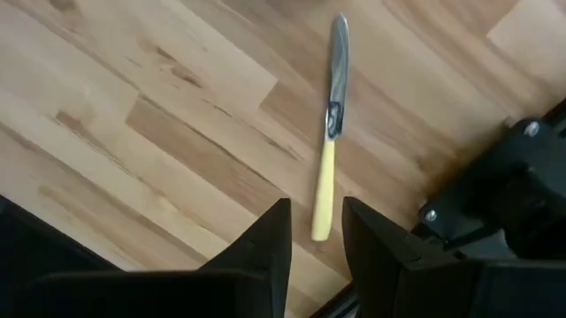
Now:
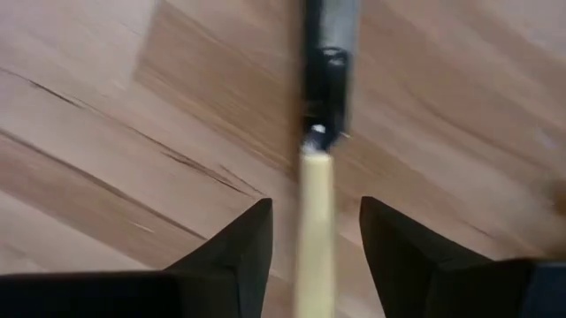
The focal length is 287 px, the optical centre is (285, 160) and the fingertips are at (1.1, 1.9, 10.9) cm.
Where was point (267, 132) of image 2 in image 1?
[311, 132]
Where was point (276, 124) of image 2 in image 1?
[315, 128]
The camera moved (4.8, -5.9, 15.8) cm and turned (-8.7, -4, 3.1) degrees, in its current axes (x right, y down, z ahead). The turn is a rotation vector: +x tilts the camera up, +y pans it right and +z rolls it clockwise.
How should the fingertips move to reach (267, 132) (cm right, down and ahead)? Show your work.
Match in image 1: (311, 132)
Lens distortion: small
Corrected for the turn = (311, 132) rotated by (8.7, 4, -3.1) degrees = (330, 85)
Shift in x = 330 - 267 = 63 px
Pixels from centre = 330 - 285 = 45 px
Depth = (focal length * move right - pixels from centre * move ahead) / shift = (287 * 4.8 - 45 * 15.8) / 63 = (1377.6 - 711) / 63 = 666.6 / 63 = 10.6 cm
Right of the camera = (x - centre x) * depth / focal length = (267 - 285) * 10.6 / 287 = -0.7 cm
Down from the camera = (y - centre y) * depth / focal length = (132 - 160) * 10.6 / 287 = -1.0 cm
From the fingertips = (right, down, depth) - fingertips = (-0.7, -1.0, 10.6) - (1.1, 1.9, 10.9) = (-1.8, -2.9, -0.3) cm
If I closed now, would that point be between the fingertips? no
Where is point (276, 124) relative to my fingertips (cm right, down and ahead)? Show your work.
Match in image 1: (315, 128)
Lens distortion: small
Corrected for the turn = (315, 128) rotated by (8.7, 4, -3.1) degrees = (334, 80)
Shift in x = 334 - 276 = 58 px
Pixels from centre = 334 - 285 = 49 px
Depth = (focal length * move right - pixels from centre * move ahead) / shift = (287 * 4.8 - 49 * 15.8) / 58 = (1377.6 - 774.2) / 58 = 603.4 / 58 = 10.4 cm
Right of the camera = (x - centre x) * depth / focal length = (276 - 285) * 10.4 / 287 = -0.3 cm
Down from the camera = (y - centre y) * depth / focal length = (124 - 160) * 10.4 / 287 = -1.3 cm
From the fingertips = (right, down, depth) - fingertips = (-0.3, -1.3, 10.4) - (1.1, 1.9, 10.9) = (-1.4, -3.2, -0.5) cm
If I closed now, would that point be between the fingertips? no
